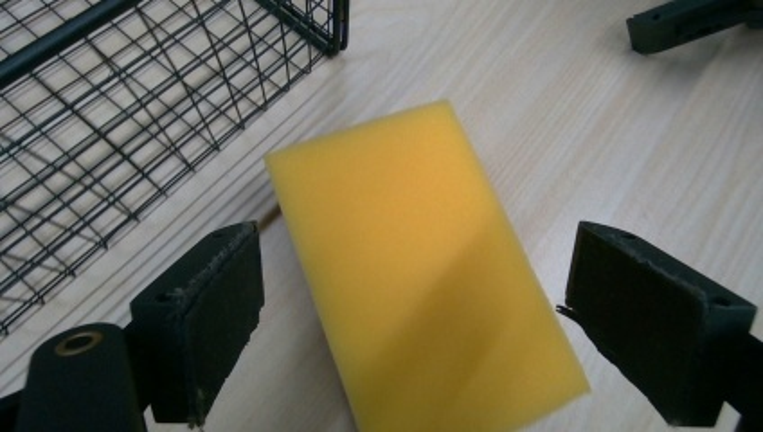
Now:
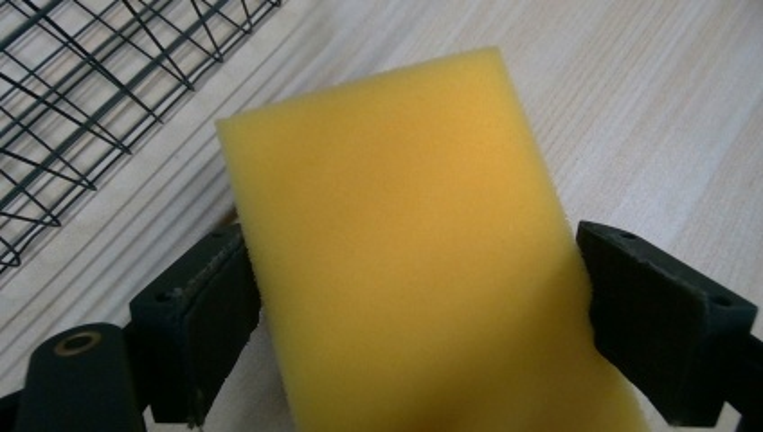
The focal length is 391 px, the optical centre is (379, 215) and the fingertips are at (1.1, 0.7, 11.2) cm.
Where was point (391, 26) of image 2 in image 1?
[388, 91]
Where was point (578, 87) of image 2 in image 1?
[523, 141]
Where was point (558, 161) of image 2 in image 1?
[508, 193]
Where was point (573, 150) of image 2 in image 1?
[518, 185]
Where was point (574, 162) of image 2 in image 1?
[520, 194]
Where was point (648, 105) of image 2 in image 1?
[573, 156]
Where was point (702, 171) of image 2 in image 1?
[611, 204]
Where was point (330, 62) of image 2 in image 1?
[343, 114]
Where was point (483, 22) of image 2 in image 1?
[455, 92]
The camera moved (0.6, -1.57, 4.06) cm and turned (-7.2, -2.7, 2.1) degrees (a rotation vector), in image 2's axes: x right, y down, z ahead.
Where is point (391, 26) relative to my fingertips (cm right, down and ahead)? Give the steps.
In image 1: (388, 91)
Lens distortion: small
Without the rotation = (388, 91) rotated by (7.2, 2.7, -2.1) degrees = (402, 33)
Shift in x = 402 - 391 = 11 px
Pixels from centre = 402 - 379 = 23 px
Depth = (focal length * move right - pixels from centre * move ahead) / shift = (391 * 0.6 - 23 * 4.06) / 11 = (234.6 - 93.38) / 11 = 141.22 / 11 = 12.8 cm
Right of the camera = (x - centre x) * depth / focal length = (391 - 379) * 12.8 / 391 = 0.4 cm
Down from the camera = (y - centre y) * depth / focal length = (26 - 215) * 12.8 / 391 = -6.2 cm
From the fingertips = (right, down, depth) - fingertips = (0.4, -6.2, 12.8) - (1.1, 0.7, 11.2) = (-0.7, -6.9, 1.6) cm
Would the fingertips close on that exact spot? no
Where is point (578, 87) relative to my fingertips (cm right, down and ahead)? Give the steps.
In image 1: (523, 141)
Lens distortion: small
Without the rotation = (523, 141) rotated by (7.2, 2.7, -2.1) degrees = (546, 81)
Shift in x = 546 - 578 = -32 px
Pixels from centre = 546 - 379 = 167 px
Depth = (focal length * move right - pixels from centre * move ahead) / shift = (391 * 0.6 - 167 * 4.06) / (-32) = (234.6 - 678.02) / (-32) = -443.42 / (-32) = 13.9 cm
Right of the camera = (x - centre x) * depth / focal length = (578 - 379) * 13.9 / 391 = 7.1 cm
Down from the camera = (y - centre y) * depth / focal length = (87 - 215) * 13.9 / 391 = -4.6 cm
From the fingertips = (right, down, depth) - fingertips = (7.1, -4.6, 13.9) - (1.1, 0.7, 11.2) = (6.0, -5.3, 2.7) cm
Would the fingertips close on that exact spot? no
